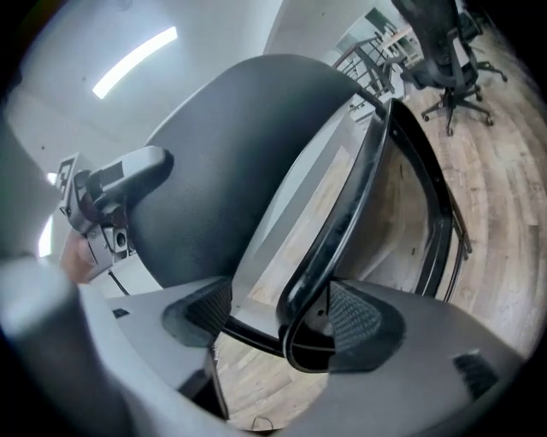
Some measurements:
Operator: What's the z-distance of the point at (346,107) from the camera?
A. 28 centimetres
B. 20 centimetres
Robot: B
